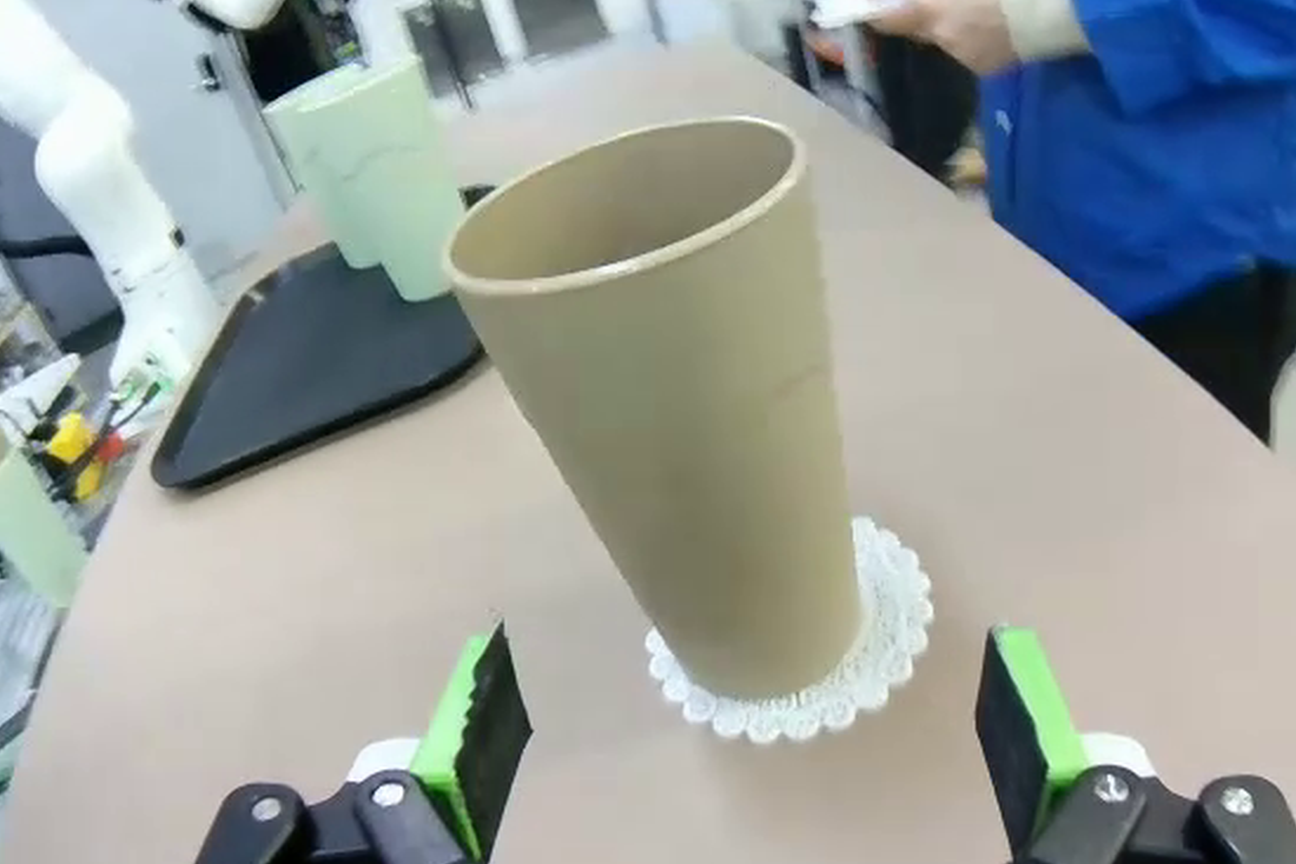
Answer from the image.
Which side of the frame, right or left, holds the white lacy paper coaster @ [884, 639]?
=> right
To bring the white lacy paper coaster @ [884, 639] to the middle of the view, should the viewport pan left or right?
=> right
